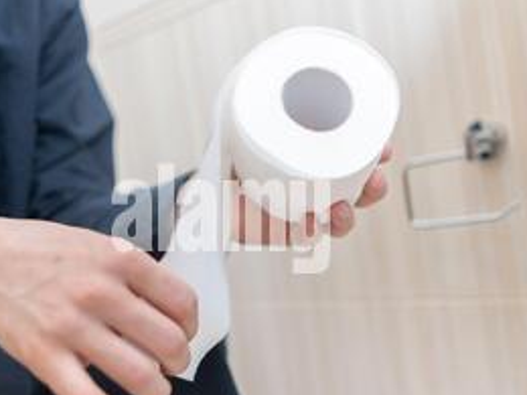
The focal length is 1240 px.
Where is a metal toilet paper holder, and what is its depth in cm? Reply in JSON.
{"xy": [475, 152], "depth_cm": 125.2}
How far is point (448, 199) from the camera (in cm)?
128.7
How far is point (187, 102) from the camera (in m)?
1.661
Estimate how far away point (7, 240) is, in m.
0.958
